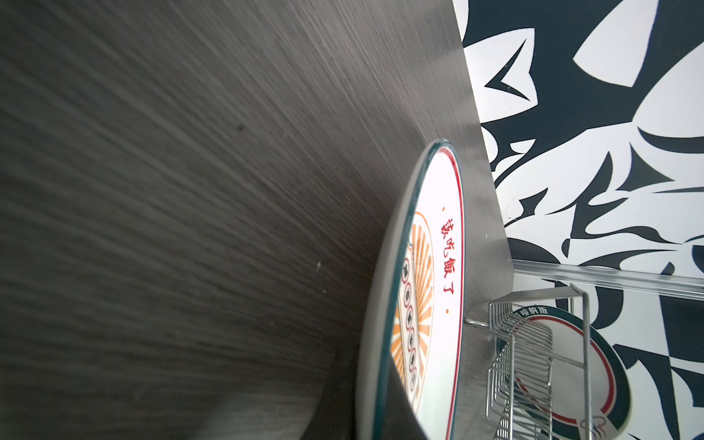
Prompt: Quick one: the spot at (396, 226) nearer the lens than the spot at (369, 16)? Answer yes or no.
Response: yes

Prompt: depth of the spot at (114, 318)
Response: approximately 0.060 metres

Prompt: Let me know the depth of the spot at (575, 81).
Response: approximately 0.320 metres

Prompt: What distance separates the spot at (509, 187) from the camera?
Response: approximately 0.513 metres

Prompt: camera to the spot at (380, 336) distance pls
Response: approximately 0.065 metres

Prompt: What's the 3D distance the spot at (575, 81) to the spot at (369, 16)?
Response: approximately 0.331 metres

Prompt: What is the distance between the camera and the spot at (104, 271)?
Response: approximately 0.059 metres

